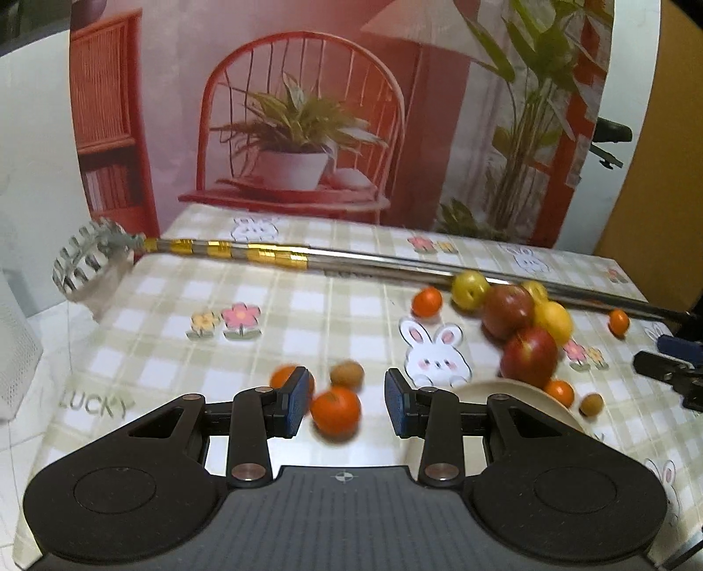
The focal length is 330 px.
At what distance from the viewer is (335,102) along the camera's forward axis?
55.3cm

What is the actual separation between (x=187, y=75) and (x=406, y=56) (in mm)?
421

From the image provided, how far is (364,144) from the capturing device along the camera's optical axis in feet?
2.03

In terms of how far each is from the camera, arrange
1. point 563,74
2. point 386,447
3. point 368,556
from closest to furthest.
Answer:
point 368,556, point 386,447, point 563,74

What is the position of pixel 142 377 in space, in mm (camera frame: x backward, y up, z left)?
(-262, -75, 192)

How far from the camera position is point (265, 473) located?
0.199ft

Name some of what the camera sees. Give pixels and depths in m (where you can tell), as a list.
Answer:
- long telescopic metal rod (307, 257): 0.404 m
- cream plate (518, 393)
- small orange (336, 413): 0.239 m
- yellow fruit (555, 321): 0.321 m
- brown longan (347, 374): 0.277 m

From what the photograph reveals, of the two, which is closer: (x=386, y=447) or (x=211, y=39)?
(x=386, y=447)

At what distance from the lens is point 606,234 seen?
59.9 cm

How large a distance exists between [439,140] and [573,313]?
43.6cm

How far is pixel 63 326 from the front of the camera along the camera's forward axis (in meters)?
0.32

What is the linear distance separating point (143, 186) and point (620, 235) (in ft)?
3.61

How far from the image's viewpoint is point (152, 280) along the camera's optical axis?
0.37 meters

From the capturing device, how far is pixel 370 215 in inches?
28.60

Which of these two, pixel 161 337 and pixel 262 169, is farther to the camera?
pixel 262 169

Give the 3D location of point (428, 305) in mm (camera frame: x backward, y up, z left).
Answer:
(-356, -8, -92)

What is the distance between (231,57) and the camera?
0.47 meters

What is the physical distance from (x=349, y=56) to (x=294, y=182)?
289 millimetres
